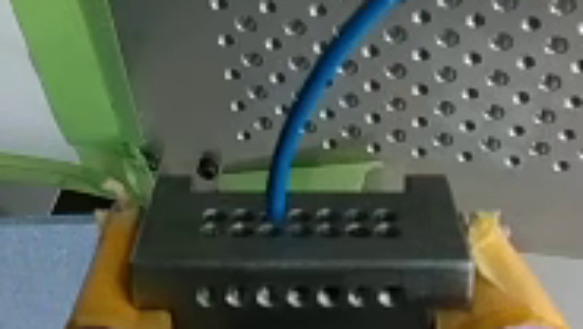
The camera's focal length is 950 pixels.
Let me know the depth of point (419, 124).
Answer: about 16.1 inches
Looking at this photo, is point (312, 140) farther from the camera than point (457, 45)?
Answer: yes
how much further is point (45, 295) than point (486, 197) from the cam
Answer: about 3.8 inches
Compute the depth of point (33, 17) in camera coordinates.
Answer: about 15.8 inches
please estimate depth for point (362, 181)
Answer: about 17.3 inches
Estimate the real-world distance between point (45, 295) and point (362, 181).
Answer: about 8.1 inches
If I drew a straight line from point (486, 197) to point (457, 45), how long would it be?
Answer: about 3.8 inches
